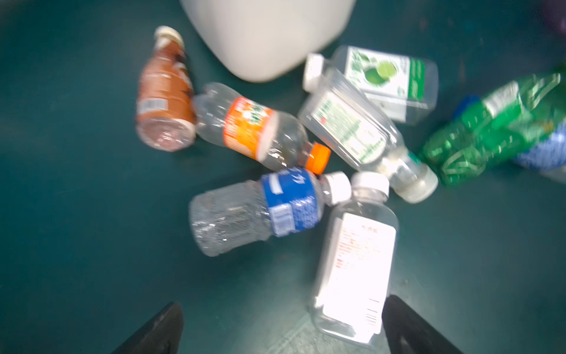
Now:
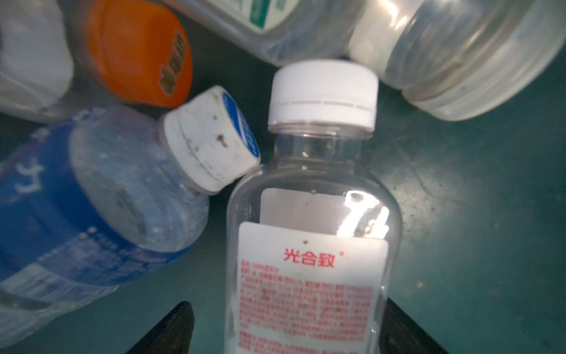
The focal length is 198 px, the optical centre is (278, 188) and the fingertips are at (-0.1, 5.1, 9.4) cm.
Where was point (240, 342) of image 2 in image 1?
[336, 264]
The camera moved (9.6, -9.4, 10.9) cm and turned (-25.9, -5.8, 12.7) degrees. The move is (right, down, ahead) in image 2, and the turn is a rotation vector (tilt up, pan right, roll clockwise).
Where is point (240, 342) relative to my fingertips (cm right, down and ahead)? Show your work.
In image 1: (336, 264)
Lens distortion: small
Corrected for the turn = (336, 264) rotated by (25.9, 5.8, -12.7) degrees = (360, 156)
Disparity in y = 156 − 342 = -186 px
Pixels from centre = 156 − 188 = -32 px
Depth = (focal length × move down − pixels from centre × move ahead) ÷ disparity = (198 × (-9.4) − (-32) × 10.9) ÷ (-186) = (-1861.2 − (-348.8)) ÷ (-186) = -1512.4 ÷ (-186) = 8.1 cm
Right of the camera ≈ -1.6 cm
Down from the camera ≈ 5.9 cm
Offset = (right, down, depth) − fingertips = (-1.6, 5.9, 8.1) − (-0.1, 5.1, 9.4) = (-1.5, 0.8, -1.3) cm
Would closing now pinch that exact spot? yes
